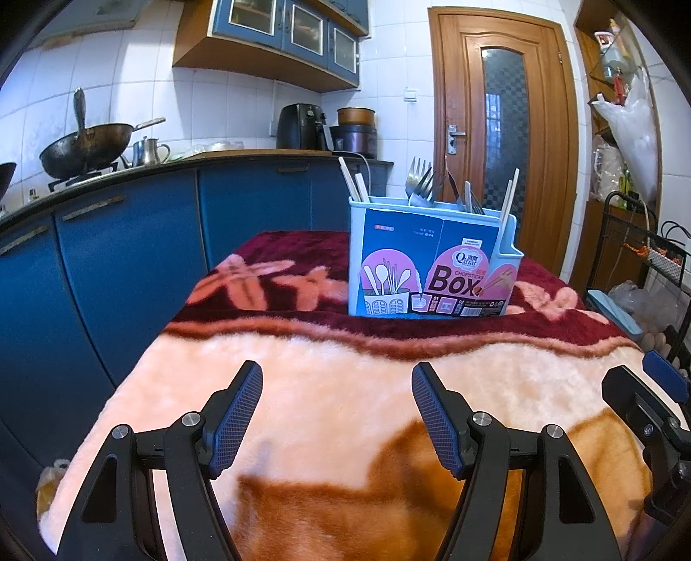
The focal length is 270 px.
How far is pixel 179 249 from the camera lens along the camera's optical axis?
1.891 ft

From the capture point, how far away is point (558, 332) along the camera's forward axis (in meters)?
0.223

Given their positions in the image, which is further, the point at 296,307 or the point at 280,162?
the point at 280,162

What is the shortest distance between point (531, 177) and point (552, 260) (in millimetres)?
484

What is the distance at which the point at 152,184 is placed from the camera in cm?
45.9

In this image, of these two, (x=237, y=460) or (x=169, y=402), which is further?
(x=169, y=402)

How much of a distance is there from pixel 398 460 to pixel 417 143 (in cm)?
163.2

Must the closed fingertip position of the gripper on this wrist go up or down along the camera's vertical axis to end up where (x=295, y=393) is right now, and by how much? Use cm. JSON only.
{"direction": "down", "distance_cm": 3.2}

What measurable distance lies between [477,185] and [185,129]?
1.515 meters

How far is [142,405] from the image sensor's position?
0.146m

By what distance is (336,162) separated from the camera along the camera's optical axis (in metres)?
1.042

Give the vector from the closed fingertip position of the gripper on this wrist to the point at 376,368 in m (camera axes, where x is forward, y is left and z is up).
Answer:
(0.064, -0.028, -0.020)

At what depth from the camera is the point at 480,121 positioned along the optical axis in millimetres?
1098

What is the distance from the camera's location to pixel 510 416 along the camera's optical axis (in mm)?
143

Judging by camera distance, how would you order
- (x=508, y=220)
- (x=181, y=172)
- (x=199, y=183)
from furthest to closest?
(x=199, y=183) → (x=181, y=172) → (x=508, y=220)

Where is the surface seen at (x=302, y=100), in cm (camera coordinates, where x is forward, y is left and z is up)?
(136.1, 24.0, 124.3)

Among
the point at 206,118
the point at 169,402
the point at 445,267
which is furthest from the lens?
the point at 206,118

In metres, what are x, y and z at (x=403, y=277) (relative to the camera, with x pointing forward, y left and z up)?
(0.236, -0.057, 0.016)

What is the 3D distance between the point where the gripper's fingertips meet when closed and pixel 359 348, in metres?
0.085

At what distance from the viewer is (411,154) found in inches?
55.17

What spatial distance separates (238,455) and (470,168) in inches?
62.89

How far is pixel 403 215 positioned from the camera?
0.205 metres

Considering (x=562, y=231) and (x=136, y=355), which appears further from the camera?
(x=562, y=231)

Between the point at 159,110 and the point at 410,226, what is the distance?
3.877ft

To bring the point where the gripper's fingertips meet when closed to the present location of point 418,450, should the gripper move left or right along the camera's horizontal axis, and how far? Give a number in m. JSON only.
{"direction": "right", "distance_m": 0.046}

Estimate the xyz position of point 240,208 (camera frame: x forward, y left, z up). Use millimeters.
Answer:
(711, 288, 252)

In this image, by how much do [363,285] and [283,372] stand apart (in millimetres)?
109
